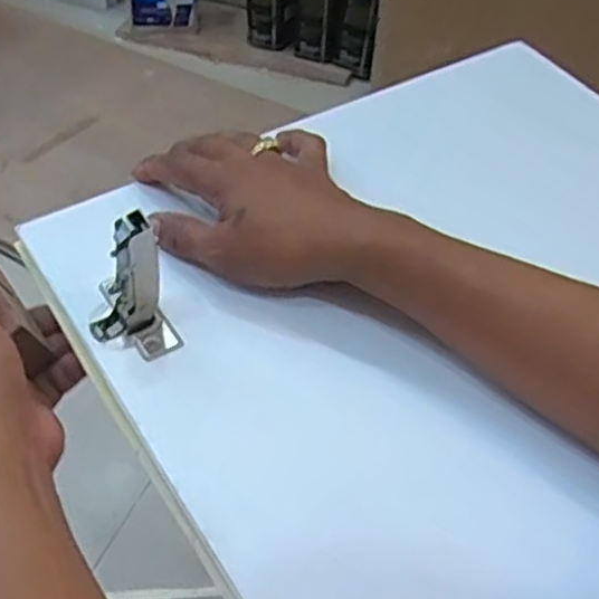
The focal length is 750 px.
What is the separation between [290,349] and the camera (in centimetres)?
41.2

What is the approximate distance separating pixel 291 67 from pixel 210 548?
1410 millimetres

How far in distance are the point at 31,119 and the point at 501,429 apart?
4.559ft

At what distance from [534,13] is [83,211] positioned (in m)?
1.131

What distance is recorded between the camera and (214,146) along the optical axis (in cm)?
47.1

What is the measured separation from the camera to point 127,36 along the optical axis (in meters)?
1.695

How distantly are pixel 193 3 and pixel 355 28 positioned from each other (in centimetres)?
39.8

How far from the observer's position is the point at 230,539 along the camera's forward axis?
0.342 m

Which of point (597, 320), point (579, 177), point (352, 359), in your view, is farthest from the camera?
point (579, 177)

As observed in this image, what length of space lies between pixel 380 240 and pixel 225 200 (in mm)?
93

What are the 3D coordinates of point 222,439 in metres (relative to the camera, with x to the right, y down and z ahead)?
(-0.038, 0.069, 0.372)

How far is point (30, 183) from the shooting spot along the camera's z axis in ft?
4.227

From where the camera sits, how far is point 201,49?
1665 millimetres

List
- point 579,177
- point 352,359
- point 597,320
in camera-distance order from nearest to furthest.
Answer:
point 597,320, point 352,359, point 579,177

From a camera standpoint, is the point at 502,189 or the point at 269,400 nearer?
the point at 269,400

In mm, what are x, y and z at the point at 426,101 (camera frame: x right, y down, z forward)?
(99, -155, 591)

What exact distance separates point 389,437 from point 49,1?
1673 millimetres

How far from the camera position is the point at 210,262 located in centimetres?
42.5

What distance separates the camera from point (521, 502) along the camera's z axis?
1.192ft

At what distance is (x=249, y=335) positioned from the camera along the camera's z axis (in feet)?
1.362

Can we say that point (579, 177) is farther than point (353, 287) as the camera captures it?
Yes

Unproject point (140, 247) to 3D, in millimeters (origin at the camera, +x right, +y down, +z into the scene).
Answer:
(-79, -26, 374)

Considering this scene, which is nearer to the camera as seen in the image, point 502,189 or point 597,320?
point 597,320
